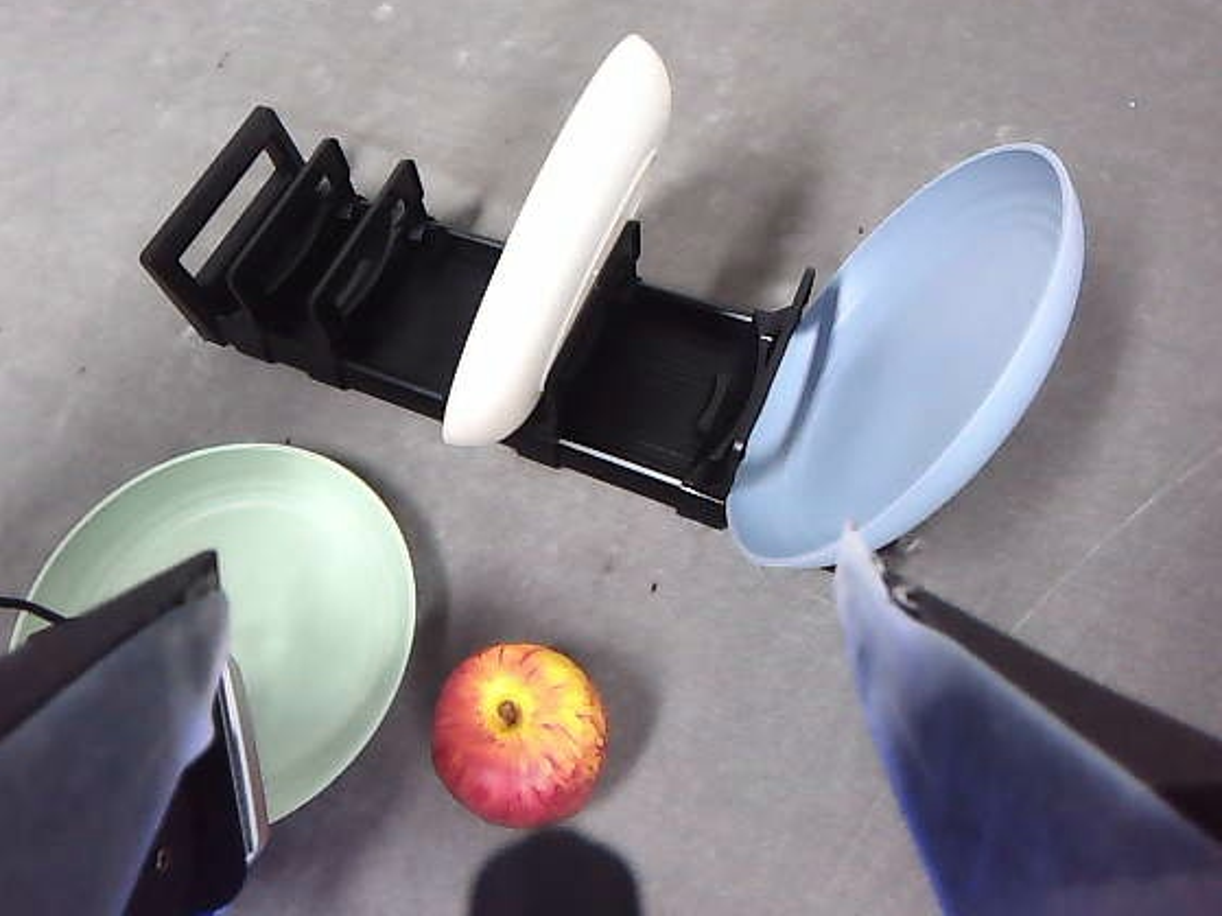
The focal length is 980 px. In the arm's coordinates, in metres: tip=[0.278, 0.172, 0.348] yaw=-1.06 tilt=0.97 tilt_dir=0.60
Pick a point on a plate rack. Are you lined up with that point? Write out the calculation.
Plate rack: at (396, 313)
Where the gripper would land if lowered vertically: (625, 897)
Offset right in the picture ≈ -0.119 m
Offset up in the picture ≈ 0.298 m
Picture right, in the arm's axes = (cos(yaw), sin(yaw)) = (cos(-1.06), sin(-1.06)) = (0.489, -0.872)
Picture up, in the arm's axes = (-sin(yaw), cos(yaw)) = (0.872, 0.489)
Move = offset right * picture right + offset up * picture up = -0.119 * (0.489, -0.872) + 0.298 * (0.872, 0.489) = (0.202, 0.249) m
Target = tip + move = (0.278, 0.172) + (0.202, 0.249) = (0.480, 0.421) m
Length of the move = sqrt(0.202^2 + 0.249^2) = 0.321 m
Lined up (within 0.02 m)? 0.321 >= 0.02, so no
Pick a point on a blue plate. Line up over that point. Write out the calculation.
Blue plate: at (919, 355)
Where the gripper would land if lowered vertically: (625, 897)
Offset right in the picture ≈ 0.134 m
Offset up in the picture ≈ 0.193 m
Picture right, in the arm's axes = (cos(yaw), sin(yaw)) = (cos(-1.06), sin(-1.06)) = (0.489, -0.872)
Picture up, in the arm's axes = (-sin(yaw), cos(yaw)) = (0.872, 0.489)
Move = offset right * picture right + offset up * picture up = 0.134 * (0.489, -0.872) + 0.193 * (0.872, 0.489) = (0.234, -0.022) m
Target = tip + move = (0.278, 0.172) + (0.234, -0.022) = (0.512, 0.150) m
Length of the move = sqrt(0.234^2 + (-0.022)^2) = 0.235 m
Already lined up (within 0.02 m)? 0.235 >= 0.02, so no
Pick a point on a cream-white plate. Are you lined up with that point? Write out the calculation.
Cream-white plate: at (558, 237)
Where the gripper would land if lowered vertically: (625, 897)
Offset right in the picture ≈ -0.010 m
Offset up in the picture ≈ 0.190 m
Picture right, in the arm's axes = (cos(yaw), sin(yaw)) = (cos(-1.06), sin(-1.06)) = (0.489, -0.872)
Picture up, in the arm's axes = (-sin(yaw), cos(yaw)) = (0.872, 0.489)
Move = offset right * picture right + offset up * picture up = -0.010 * (0.489, -0.872) + 0.190 * (0.872, 0.489) = (0.161, 0.102) m
Target = tip + move = (0.278, 0.172) + (0.161, 0.102) = (0.439, 0.274) m
Length of the move = sqrt(0.161^2 + 0.102^2) = 0.191 m
Lined up (within 0.02 m)? 0.191 >= 0.02, so no
